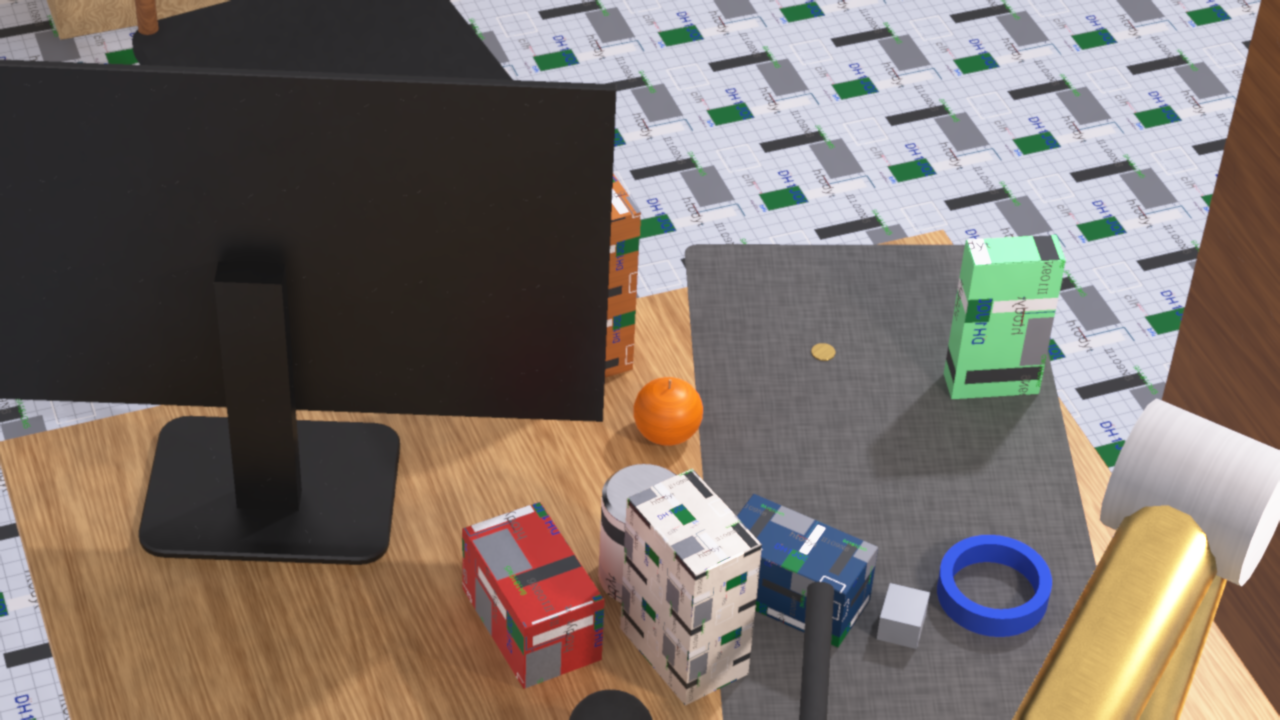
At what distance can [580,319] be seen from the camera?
7.144 feet

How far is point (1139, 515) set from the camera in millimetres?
1678

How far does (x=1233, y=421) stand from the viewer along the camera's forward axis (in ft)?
9.29

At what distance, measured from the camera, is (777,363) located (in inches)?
97.68

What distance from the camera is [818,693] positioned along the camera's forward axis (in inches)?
80.90

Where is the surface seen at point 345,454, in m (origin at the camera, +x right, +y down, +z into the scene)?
(-0.267, 0.086, 2.358)

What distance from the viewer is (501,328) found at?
2.19 metres

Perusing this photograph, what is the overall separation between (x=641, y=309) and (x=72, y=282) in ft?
1.97

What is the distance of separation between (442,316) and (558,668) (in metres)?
0.31

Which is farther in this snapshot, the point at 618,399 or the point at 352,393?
the point at 618,399

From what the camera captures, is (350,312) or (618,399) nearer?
(350,312)

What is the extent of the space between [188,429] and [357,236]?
1.162 ft

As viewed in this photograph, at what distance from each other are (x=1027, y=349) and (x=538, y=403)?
0.48 m

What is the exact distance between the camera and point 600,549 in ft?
7.35

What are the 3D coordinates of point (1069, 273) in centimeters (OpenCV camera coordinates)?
(66.2, -13.3, 400.9)

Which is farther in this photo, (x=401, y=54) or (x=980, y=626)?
(x=401, y=54)

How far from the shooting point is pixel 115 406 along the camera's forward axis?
3721 mm
